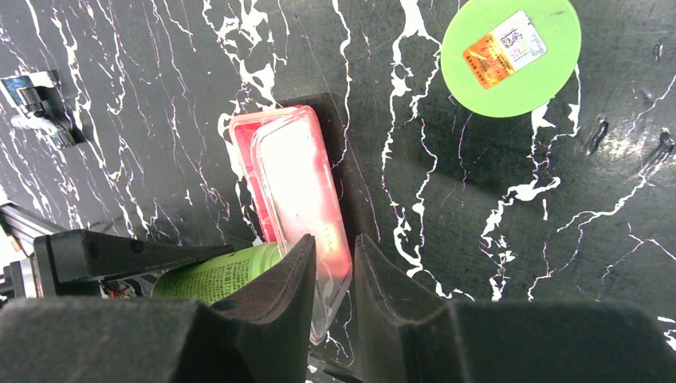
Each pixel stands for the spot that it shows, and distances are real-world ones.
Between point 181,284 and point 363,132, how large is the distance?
0.149 m

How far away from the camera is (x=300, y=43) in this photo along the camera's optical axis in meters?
0.192

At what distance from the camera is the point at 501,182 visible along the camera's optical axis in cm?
17.1

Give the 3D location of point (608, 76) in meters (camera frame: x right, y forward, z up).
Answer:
(0.105, 0.133, 0.046)

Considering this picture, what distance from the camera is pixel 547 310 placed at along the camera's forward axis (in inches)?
1.33

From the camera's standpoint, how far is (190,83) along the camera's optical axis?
0.249 meters

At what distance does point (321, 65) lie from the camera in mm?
192

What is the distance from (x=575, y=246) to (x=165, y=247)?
222mm

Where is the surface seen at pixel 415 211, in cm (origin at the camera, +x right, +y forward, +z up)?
(4.5, 20.3, -1.0)

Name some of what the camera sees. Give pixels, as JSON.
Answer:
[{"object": "red case", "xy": [292, 175]}]

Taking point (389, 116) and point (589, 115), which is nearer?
point (589, 115)

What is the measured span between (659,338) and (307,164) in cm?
16.8

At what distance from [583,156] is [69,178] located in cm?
52.5

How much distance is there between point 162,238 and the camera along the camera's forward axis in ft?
1.228

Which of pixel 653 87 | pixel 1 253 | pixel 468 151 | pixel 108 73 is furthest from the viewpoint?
pixel 1 253

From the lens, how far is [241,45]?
0.700 ft

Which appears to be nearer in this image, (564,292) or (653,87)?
(653,87)

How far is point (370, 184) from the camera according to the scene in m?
0.210
